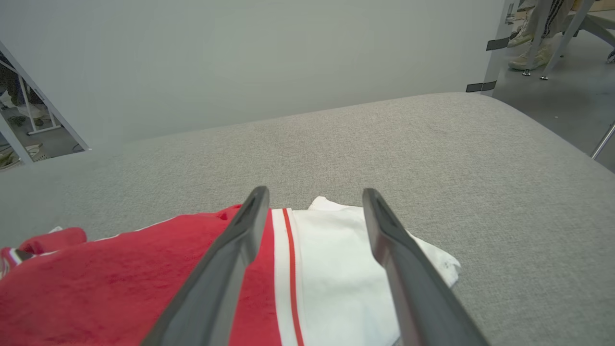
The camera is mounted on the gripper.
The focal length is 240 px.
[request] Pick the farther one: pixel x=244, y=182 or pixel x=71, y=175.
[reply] pixel x=71, y=175
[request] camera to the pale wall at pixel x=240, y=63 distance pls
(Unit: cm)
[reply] 55.5 cm
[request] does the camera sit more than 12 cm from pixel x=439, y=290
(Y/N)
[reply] N
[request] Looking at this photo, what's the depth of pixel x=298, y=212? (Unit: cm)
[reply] 20.7 cm
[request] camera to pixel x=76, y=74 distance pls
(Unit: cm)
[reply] 59.8 cm
